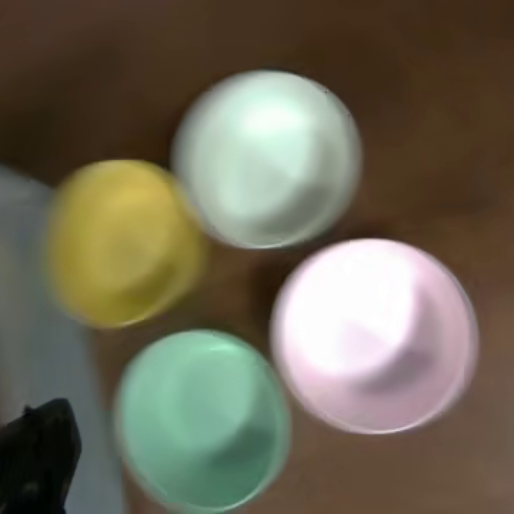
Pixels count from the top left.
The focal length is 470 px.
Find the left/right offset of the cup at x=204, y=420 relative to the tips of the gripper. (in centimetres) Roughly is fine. Lining my fingers up with the cup at x=204, y=420 takes a sideways move of 7 cm left.
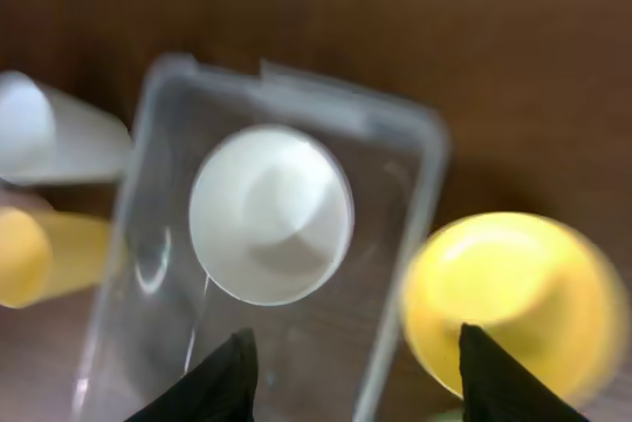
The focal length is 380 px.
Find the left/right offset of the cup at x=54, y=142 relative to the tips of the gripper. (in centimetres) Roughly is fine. Lining my fingers up with the cup at x=54, y=142 takes a sideways move of 23 cm left.
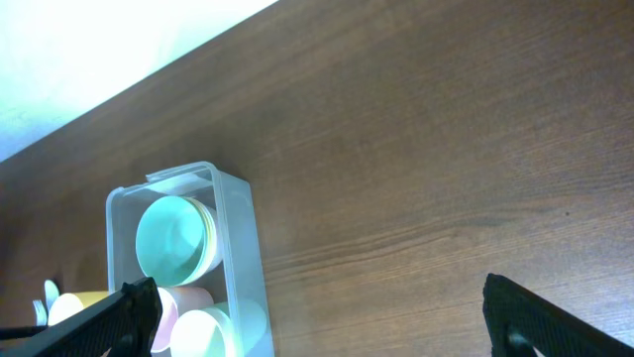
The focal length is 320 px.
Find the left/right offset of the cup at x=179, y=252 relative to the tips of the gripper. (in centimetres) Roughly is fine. Lining my fingers up with the cup at x=179, y=252 takes a sideways move of 20 cm left.
